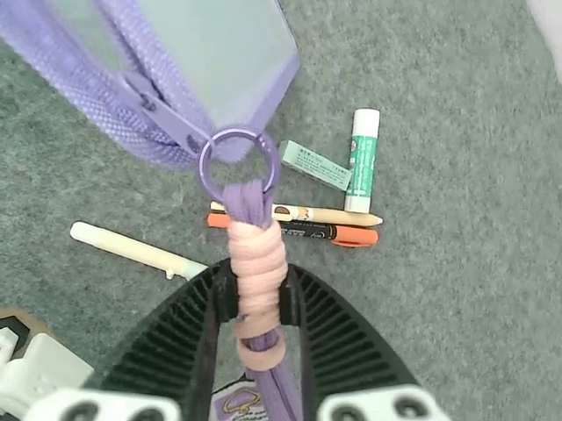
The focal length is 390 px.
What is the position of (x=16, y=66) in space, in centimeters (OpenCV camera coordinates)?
(-15.8, -8.4, 22.8)

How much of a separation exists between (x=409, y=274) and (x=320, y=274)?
0.289ft

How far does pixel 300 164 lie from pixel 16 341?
20.8 centimetres

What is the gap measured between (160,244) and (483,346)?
31.9cm

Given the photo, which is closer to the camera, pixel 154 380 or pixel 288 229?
pixel 154 380

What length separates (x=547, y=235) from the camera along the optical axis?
416 millimetres

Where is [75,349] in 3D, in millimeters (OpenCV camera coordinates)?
(-133, 86, 247)

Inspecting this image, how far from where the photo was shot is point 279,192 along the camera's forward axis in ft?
0.970

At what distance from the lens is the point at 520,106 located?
39.3 centimetres

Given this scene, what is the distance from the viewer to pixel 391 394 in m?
0.078

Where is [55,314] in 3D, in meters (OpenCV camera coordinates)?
(-0.142, 0.063, 0.242)

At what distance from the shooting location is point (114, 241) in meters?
0.247

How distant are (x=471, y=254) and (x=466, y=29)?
0.207m

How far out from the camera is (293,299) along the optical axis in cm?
11.8

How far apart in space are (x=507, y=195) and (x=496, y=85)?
0.348ft

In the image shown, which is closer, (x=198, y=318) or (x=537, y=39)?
(x=198, y=318)

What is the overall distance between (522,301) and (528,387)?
94mm

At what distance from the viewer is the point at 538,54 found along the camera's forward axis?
1.320 ft

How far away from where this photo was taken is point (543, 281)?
0.415 metres

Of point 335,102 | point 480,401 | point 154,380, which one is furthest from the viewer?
point 480,401

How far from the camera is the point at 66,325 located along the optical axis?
24.5 cm

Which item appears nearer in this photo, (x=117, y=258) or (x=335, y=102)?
(x=117, y=258)

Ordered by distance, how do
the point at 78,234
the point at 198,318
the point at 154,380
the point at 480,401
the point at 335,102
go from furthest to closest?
1. the point at 480,401
2. the point at 335,102
3. the point at 78,234
4. the point at 198,318
5. the point at 154,380
